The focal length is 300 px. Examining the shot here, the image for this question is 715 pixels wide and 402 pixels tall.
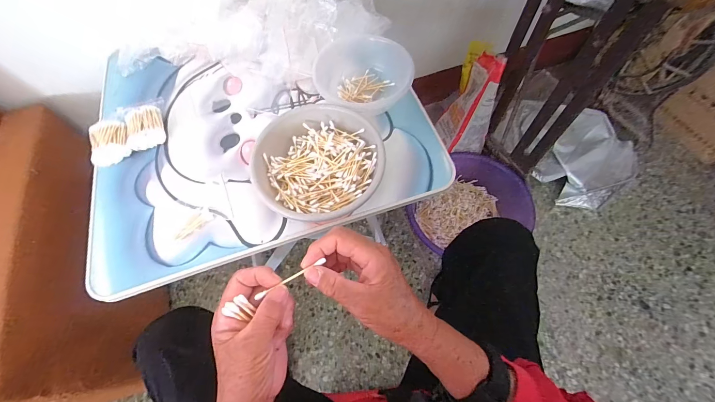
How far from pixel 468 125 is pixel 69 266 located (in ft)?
3.142

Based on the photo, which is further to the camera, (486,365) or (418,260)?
(418,260)

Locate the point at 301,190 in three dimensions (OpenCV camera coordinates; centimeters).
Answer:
(-8.3, -1.5, 44.6)

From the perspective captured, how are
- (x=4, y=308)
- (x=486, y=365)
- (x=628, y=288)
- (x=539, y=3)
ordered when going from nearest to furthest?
(x=486, y=365) < (x=4, y=308) < (x=539, y=3) < (x=628, y=288)

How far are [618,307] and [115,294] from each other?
1185 millimetres

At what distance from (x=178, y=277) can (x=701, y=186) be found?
1394 millimetres

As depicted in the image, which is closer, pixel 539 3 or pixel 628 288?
pixel 539 3

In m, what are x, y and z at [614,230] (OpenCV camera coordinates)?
(0.809, 0.092, 0.951)

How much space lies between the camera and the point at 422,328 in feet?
0.844

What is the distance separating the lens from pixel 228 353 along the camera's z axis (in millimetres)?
246

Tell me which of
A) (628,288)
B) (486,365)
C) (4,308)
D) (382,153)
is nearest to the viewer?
(486,365)

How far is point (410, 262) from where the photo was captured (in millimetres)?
948

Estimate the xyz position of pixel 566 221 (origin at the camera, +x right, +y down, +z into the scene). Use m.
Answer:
(0.671, 0.067, 0.965)

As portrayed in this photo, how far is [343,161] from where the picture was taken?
1.497 feet

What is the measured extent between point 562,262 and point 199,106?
1.052 metres

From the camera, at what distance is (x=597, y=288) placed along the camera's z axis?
2.894ft

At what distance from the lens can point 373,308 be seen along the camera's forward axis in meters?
0.246

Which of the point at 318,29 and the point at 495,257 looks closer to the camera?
the point at 495,257

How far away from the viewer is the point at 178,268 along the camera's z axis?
441 mm

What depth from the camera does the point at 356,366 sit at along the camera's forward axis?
0.825 m

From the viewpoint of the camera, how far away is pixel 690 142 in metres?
1.012

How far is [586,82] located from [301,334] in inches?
36.86

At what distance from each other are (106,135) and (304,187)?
376 mm
